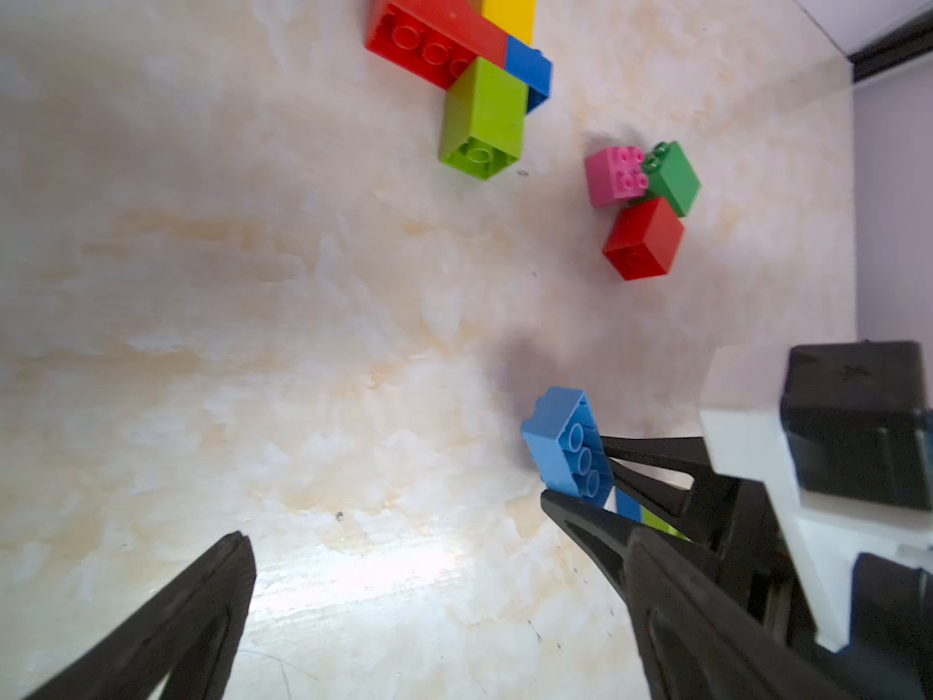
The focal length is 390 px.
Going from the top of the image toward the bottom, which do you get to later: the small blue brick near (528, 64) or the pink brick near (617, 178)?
the pink brick

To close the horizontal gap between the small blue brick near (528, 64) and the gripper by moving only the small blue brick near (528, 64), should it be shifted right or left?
left

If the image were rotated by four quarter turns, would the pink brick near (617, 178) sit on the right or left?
right

